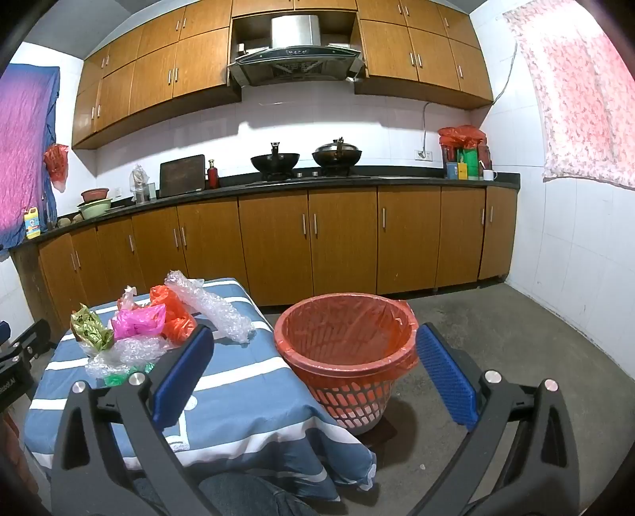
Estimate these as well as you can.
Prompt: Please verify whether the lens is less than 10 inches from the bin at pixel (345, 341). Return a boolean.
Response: False

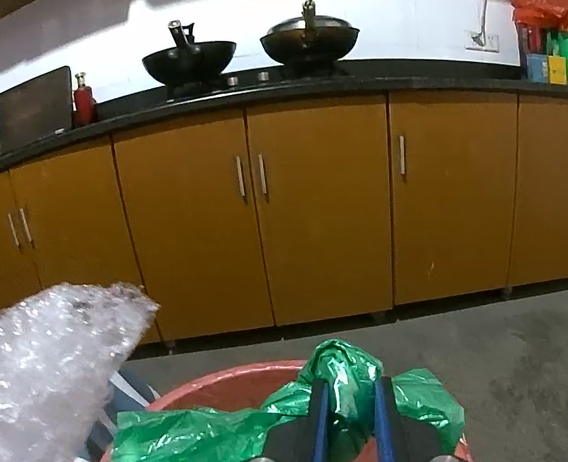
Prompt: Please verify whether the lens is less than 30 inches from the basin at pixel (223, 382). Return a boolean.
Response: True

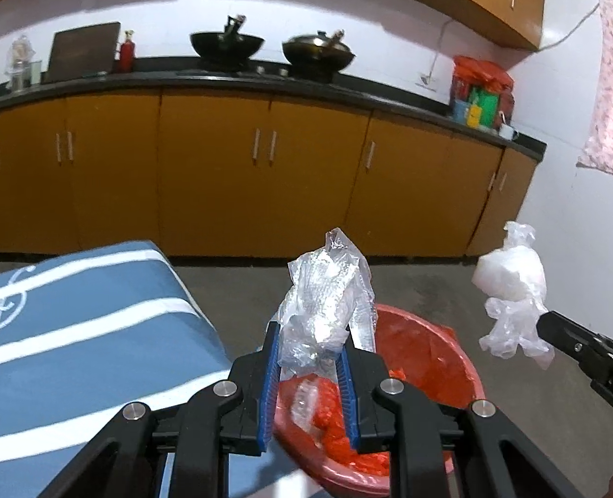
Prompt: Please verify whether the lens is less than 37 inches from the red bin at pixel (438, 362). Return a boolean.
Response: True

